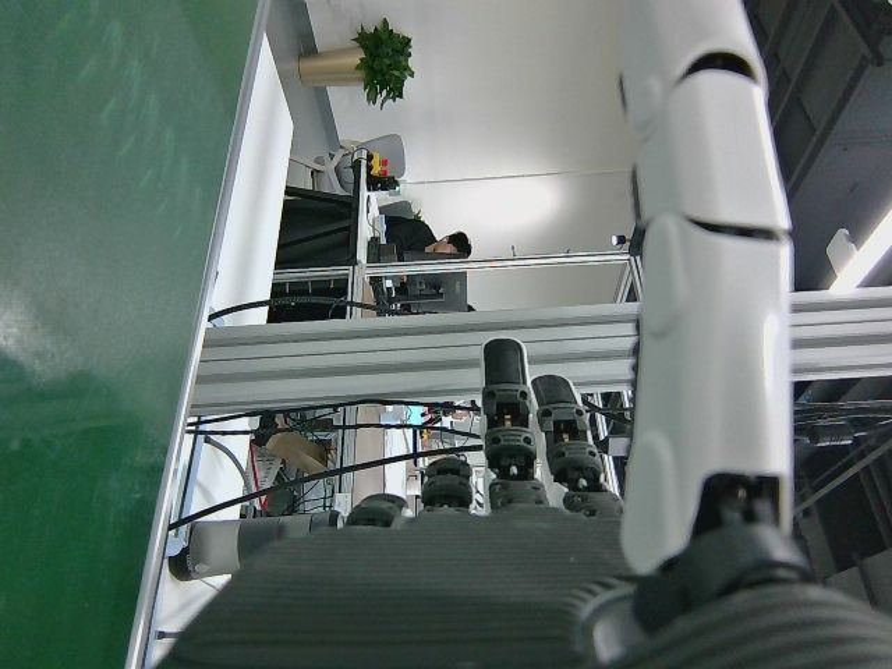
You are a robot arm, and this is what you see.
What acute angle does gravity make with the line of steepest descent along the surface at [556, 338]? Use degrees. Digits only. 4
